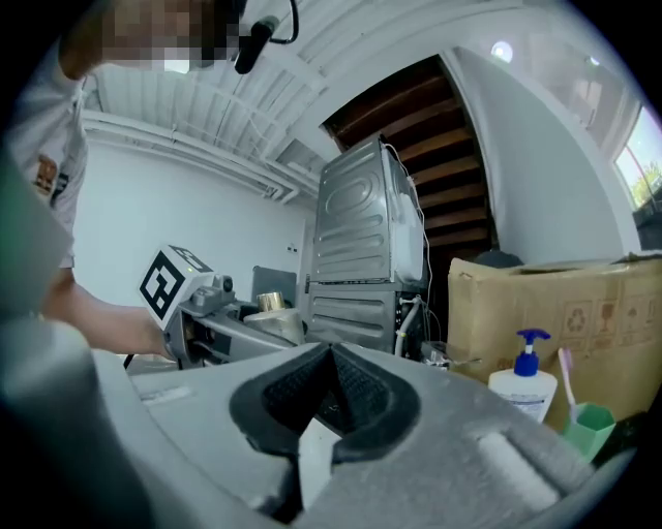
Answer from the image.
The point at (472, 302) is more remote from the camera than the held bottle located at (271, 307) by 0.03 m.
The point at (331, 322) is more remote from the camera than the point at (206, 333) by 0.63 m.
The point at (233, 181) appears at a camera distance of 1.95 m.
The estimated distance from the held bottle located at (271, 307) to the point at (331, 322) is 0.63 m.
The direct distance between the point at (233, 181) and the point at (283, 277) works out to 1.66 m.
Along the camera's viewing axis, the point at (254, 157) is 1.90 m out.
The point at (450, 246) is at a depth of 1.88 m.
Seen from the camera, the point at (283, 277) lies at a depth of 2.29 m.
